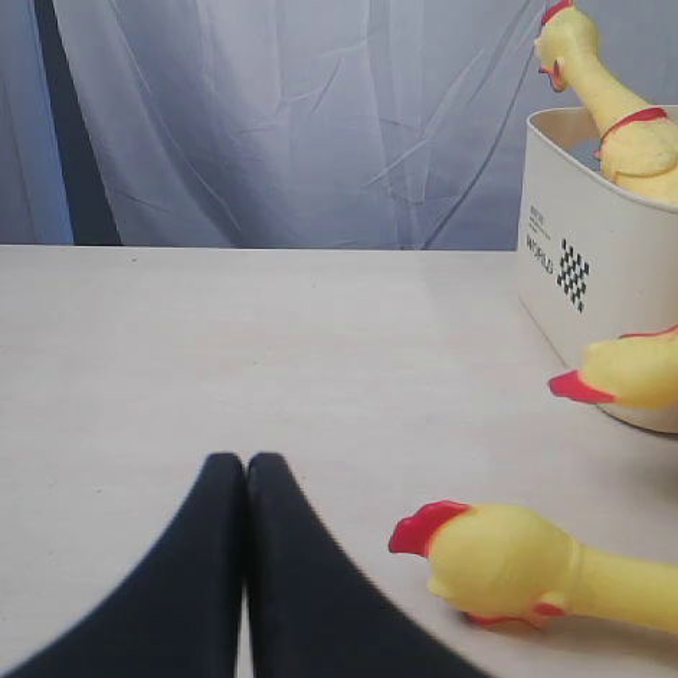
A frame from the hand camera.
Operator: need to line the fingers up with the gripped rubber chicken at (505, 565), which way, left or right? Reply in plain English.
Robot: The gripped rubber chicken at (505, 565) lies to the gripper's right.
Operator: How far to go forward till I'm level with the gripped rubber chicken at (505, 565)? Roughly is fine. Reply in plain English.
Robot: To be level with the gripped rubber chicken at (505, 565), the gripper must still advance 14 cm.
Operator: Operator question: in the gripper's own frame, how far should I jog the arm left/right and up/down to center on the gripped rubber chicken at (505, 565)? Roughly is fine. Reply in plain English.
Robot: The sideways and vertical offset from the gripper's axis to the gripped rubber chicken at (505, 565) is 11 cm to the right and 13 cm down.
